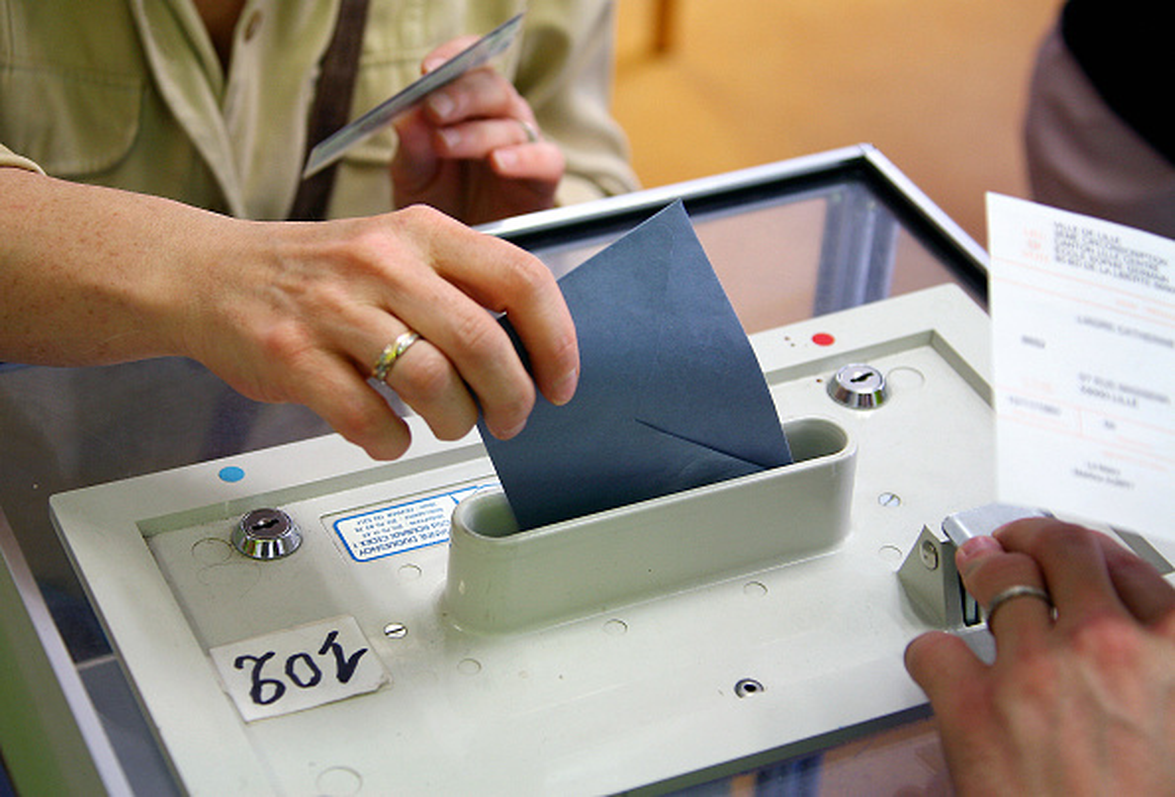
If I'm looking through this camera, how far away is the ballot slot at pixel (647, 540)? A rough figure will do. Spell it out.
seventy-three centimetres
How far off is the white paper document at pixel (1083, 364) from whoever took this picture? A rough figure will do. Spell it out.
seventy centimetres
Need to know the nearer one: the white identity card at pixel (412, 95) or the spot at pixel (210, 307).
the spot at pixel (210, 307)
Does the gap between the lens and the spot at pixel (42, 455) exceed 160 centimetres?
no
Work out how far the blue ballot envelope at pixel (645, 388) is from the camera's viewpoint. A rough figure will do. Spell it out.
seventy-one centimetres
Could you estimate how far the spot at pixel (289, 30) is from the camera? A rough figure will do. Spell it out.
one hundred two centimetres
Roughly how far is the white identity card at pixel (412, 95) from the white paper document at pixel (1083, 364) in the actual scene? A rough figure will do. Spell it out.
thirty-two centimetres
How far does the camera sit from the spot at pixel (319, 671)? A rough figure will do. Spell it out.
seventy-one centimetres
